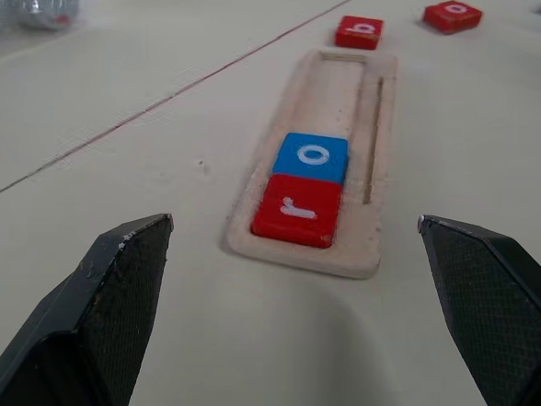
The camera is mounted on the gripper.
Operator: I'd like the distance from the camera to the point at column 431, row 25. Answer in mm.
Robot: About 275 millimeters
Operator: what is distance of the point at column 279, row 331 to the camera
Answer in mm.
Robot: About 119 millimeters
Operator: Farther one, the point at column 527, row 289 or the point at column 387, row 137?
Robot: The point at column 387, row 137
Operator: Please tell me the depth of the point at column 319, row 110 as seen from the camera. Answer in mm.
Robot: About 204 millimeters
Operator: What is the true 3D distance from the point at column 527, row 289 to the point at column 431, row 25? Answer in mm.
Robot: About 271 millimeters
